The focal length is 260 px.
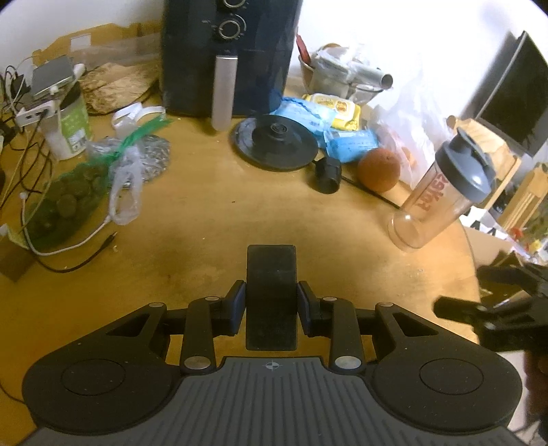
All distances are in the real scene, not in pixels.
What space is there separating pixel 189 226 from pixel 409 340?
0.994 ft

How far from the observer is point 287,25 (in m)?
0.327

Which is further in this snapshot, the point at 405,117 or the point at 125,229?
the point at 405,117

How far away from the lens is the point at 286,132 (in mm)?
416

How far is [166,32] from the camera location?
308 mm

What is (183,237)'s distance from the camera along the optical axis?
0.315 m

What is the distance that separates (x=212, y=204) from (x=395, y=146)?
36.7cm

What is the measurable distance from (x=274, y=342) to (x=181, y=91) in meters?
0.444

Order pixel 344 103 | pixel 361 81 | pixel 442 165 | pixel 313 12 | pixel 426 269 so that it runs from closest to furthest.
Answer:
pixel 442 165
pixel 426 269
pixel 361 81
pixel 344 103
pixel 313 12

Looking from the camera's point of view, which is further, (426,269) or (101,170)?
(426,269)

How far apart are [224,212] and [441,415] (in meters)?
0.336

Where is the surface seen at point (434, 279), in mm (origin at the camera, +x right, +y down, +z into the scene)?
(269, 85, 354)

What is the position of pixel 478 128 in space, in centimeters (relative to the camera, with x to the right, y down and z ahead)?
(56.0, -27.0, 48.0)

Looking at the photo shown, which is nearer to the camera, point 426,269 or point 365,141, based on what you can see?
point 426,269

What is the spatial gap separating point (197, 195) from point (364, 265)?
26.0cm

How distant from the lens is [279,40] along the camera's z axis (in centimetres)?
34.7

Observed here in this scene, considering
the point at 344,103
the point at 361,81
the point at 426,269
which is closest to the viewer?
the point at 426,269

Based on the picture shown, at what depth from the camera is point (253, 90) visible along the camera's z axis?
16.57 inches

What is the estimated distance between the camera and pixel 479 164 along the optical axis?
229mm

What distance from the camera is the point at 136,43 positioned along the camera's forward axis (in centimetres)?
48.7

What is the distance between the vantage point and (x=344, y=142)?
44.1cm

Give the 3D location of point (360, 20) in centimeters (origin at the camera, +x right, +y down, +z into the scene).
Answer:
(27.5, -64.7, 55.7)

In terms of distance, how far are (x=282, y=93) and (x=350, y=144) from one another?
18.0 cm
